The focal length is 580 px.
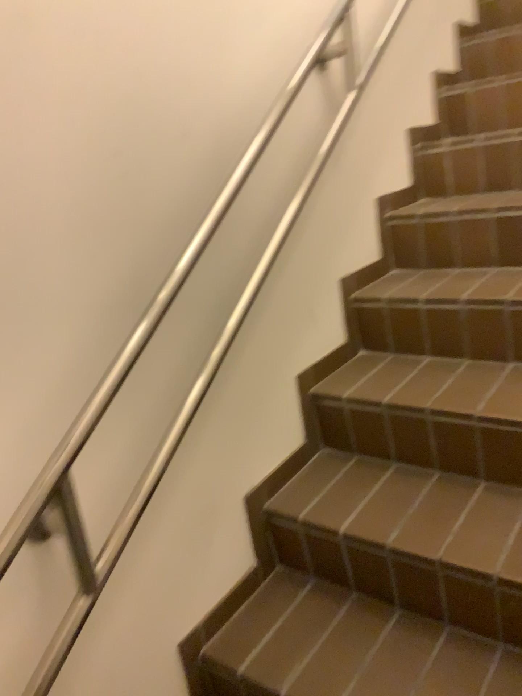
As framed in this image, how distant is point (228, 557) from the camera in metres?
1.32

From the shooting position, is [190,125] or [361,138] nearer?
[190,125]

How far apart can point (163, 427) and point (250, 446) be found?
0.30 meters

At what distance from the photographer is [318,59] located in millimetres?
1474

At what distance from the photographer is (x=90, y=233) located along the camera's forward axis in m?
0.96

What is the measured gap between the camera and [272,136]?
1.34 meters

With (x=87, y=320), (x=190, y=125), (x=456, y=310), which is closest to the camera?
(x=87, y=320)

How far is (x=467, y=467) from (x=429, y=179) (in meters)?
1.04

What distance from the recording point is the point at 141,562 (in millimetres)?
1098

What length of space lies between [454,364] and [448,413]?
241 mm

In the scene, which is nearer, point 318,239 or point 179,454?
point 179,454

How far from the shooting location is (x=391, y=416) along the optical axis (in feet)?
4.59

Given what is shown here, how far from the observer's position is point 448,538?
1156 millimetres

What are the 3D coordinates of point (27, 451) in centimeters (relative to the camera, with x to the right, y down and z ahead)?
(-36, 17, 90)

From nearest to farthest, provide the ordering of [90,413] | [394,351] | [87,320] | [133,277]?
[90,413]
[87,320]
[133,277]
[394,351]

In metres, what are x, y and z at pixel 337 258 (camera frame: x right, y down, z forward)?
(0.21, -0.23, 1.62)

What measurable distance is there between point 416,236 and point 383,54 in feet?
1.82

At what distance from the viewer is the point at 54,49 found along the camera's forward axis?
0.89m

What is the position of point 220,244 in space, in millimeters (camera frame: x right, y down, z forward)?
(-83, -201, 1230)

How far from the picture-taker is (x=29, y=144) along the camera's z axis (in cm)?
86

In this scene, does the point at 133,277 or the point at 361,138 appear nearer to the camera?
the point at 133,277

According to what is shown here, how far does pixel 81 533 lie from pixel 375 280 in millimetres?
1144

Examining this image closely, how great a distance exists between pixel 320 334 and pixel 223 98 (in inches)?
25.7
